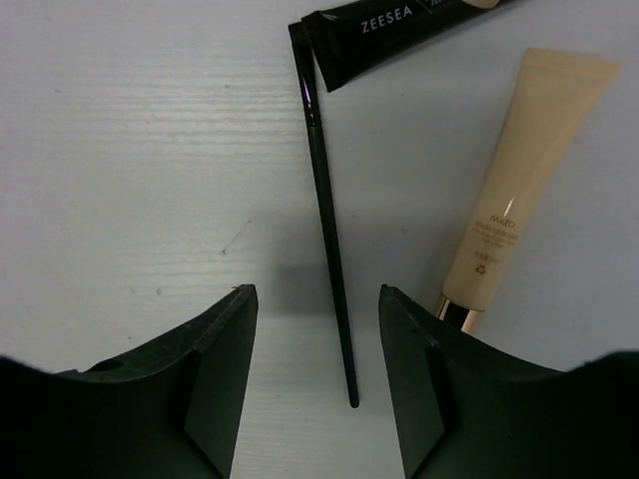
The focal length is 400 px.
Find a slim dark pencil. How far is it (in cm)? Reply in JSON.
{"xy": [303, 52], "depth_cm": 14.3}
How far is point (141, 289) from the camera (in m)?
0.17
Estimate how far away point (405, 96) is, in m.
0.15
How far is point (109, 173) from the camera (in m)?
0.16
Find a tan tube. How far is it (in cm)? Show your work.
Position in the image: (562, 85)
Edges: (440, 299), (576, 54)
Apparent size = √((576 − 440)² + (299 − 54)²) = 280 px
True size ≈ 10.2 cm
Depth = focal length × true size / apparent size = 400 × 10.2 / 280 = 14.6 cm
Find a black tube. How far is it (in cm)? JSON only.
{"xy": [355, 35], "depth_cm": 13.0}
